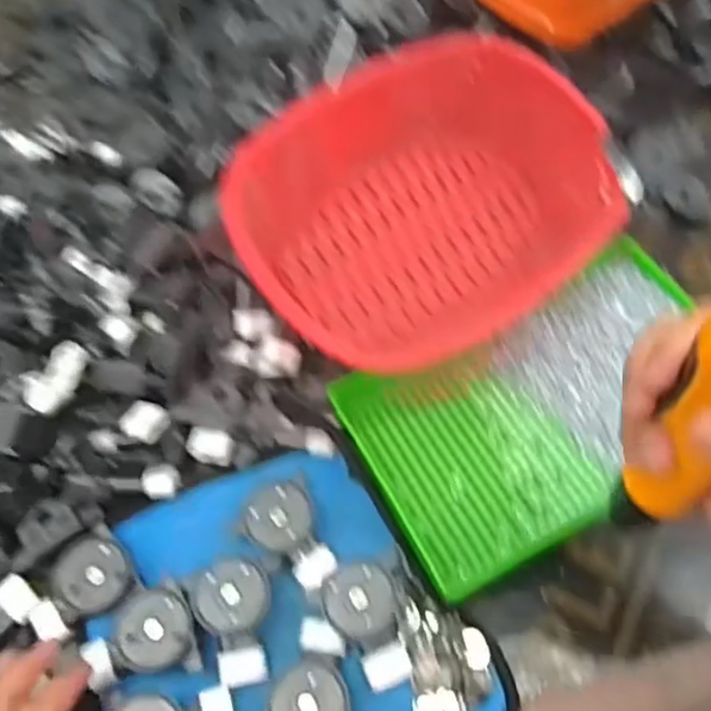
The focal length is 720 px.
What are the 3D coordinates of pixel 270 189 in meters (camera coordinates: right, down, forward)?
(-0.057, -0.112, 0.483)

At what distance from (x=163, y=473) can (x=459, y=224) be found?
0.272 metres

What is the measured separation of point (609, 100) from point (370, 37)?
21.4 cm

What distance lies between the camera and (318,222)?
0.506 metres

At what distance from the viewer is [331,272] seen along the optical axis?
49.7cm

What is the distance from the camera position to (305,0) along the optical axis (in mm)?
580

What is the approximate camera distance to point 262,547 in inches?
17.04

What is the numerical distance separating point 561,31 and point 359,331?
1.040ft

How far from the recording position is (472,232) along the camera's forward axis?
0.530 m

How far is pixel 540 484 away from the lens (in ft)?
1.476

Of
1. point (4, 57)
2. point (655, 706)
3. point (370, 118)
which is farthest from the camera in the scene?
point (4, 57)

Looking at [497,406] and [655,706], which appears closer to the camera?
[655,706]

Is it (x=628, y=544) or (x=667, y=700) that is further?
(x=628, y=544)

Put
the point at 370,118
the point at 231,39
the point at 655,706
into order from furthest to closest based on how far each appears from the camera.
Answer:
1. the point at 231,39
2. the point at 370,118
3. the point at 655,706

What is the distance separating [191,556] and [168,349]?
0.440ft

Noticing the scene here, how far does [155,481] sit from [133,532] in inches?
1.34

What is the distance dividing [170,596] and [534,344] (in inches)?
10.96

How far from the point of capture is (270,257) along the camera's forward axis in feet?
1.581

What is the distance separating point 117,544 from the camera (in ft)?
1.475

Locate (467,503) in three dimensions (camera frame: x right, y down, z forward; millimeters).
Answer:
(69, 91, 450)

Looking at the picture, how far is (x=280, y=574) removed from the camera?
0.432 m

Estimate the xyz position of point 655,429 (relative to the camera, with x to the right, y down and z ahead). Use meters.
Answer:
(0.120, 0.029, 0.289)

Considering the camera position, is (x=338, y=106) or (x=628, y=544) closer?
(x=628, y=544)
